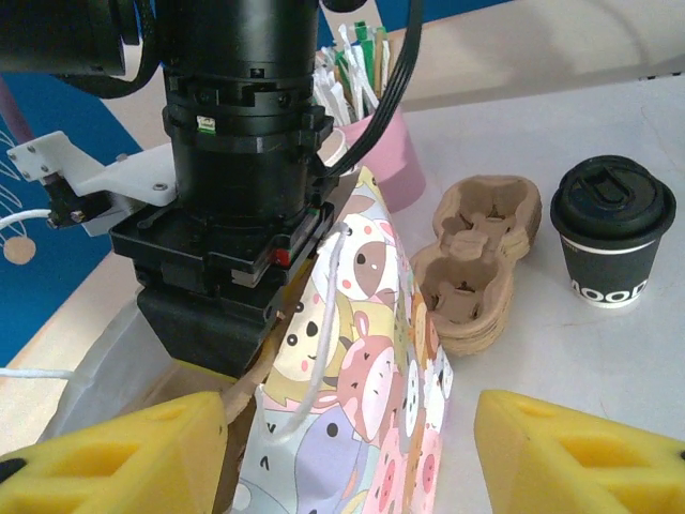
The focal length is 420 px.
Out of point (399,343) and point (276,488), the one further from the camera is point (399,343).
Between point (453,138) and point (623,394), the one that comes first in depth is point (623,394).
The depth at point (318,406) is 191 millimeters.
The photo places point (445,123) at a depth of 731 millimeters.
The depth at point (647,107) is 562 millimeters.
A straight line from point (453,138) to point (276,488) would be 631 millimeters long.
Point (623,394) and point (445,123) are 518 millimeters apart.
